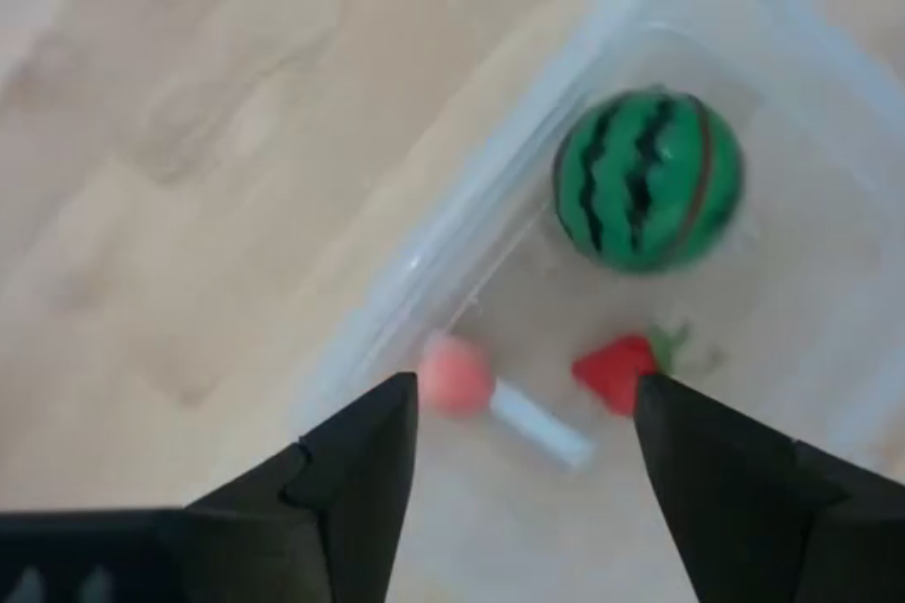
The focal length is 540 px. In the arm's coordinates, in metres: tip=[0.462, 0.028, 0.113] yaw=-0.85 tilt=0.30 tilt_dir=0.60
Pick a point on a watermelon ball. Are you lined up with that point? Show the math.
Watermelon ball: at (647, 168)
Going straight down, the gripper lands at: (498, 340)
Offset right in the picture ≈ 0.038 m
Offset up in the picture ≈ 0.056 m
Picture right, in the arm's axes = (cos(yaw), sin(yaw)) = (cos(-0.85), sin(-0.85)) = (0.660, -0.751)
Picture up, in the arm's axes = (-sin(yaw), cos(yaw)) = (0.751, 0.660)
Move = offset right × picture right + offset up × picture up = 0.038 × (0.660, -0.751) + 0.056 × (0.751, 0.660) = (0.067, 0.008) m
Target = tip + move = (0.462, 0.028) + (0.067, 0.008) = (0.529, 0.036) m
Length of the move = √(0.067² + 0.008²) = 0.067 m
Lined up (within 0.02 m)? 0.067 ≥ 0.02, so no
